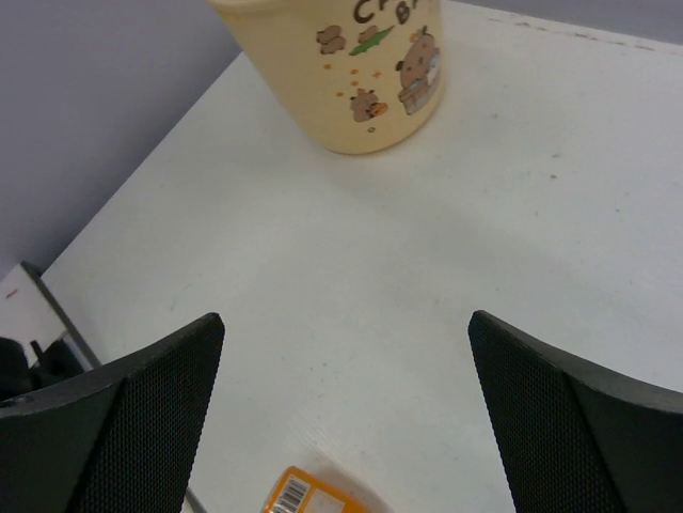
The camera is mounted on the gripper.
When point column 90, row 78 and point column 509, row 39 are compared by camera distance, the farther is point column 90, row 78.
Seen from the camera, point column 74, row 212 lies at a depth of 27.5 inches.
From the viewpoint of this photo, point column 665, row 27 is 18.6 inches away.
As the crow flies, point column 221, row 88 to point column 606, row 325 is 25.9 inches.
From the viewpoint of this photo, point column 221, row 88 is 27.7 inches away.
Judging by eye, point column 606, row 325 is 14.5 inches from the camera.
